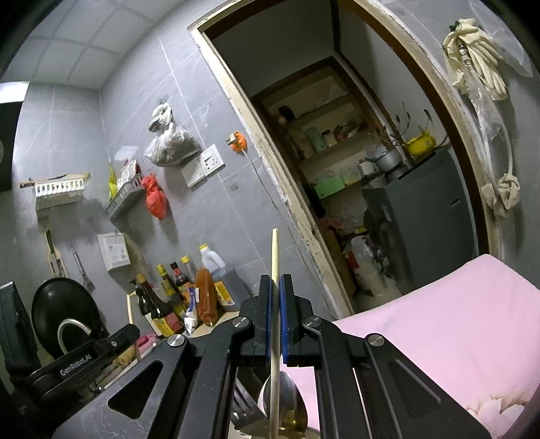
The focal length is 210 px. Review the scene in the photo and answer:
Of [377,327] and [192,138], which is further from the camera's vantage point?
[192,138]

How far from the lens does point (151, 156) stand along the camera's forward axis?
2.064 feet

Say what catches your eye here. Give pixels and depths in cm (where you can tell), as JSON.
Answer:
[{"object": "pink cloth", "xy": [439, 321]}, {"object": "dark fork", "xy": [245, 402], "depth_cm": 11.0}, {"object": "metal spoon", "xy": [287, 402], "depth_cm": 9.6}]

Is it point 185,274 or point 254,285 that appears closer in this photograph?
point 254,285

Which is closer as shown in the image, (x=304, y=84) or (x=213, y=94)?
(x=213, y=94)

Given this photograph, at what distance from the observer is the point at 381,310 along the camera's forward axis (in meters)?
0.320

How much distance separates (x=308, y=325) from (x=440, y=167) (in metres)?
1.141

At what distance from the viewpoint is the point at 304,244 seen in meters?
0.658

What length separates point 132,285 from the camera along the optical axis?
2.456ft

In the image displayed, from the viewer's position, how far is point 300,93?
1713 millimetres

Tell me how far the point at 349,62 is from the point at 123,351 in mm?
2109

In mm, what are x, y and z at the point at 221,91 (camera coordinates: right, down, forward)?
(-178, -490, 615)

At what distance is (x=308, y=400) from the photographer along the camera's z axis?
204 millimetres

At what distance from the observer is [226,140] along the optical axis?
0.645m

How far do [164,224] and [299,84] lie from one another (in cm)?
178.9

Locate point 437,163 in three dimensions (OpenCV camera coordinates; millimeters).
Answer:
(844, -327, 763)

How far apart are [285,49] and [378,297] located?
242.8cm

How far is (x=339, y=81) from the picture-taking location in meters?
1.526
